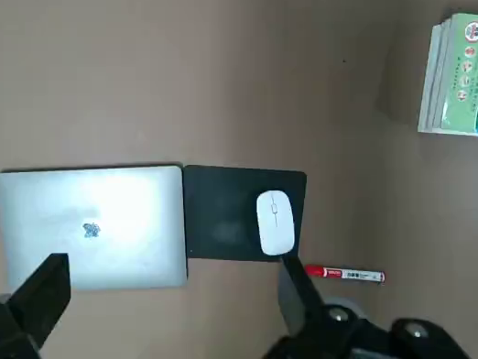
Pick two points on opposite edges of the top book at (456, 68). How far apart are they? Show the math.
Physical size ≈ 18.1 cm
Edge pixels: (452, 134), (461, 12)
Apparent size = √((461 - 452)² + (134 - 12)²) = 122 px
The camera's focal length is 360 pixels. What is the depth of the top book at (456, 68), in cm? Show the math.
Depth = focal length × physical size / apparent size = 360 × 18.1 / 122 = 53.4 cm
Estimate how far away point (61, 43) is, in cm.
55.6
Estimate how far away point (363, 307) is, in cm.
63.3
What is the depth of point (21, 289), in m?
0.11
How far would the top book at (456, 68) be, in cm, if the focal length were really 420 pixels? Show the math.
Depth = focal length × physical size / apparent size = 420 × 18.1 / 122 = 62.3 cm
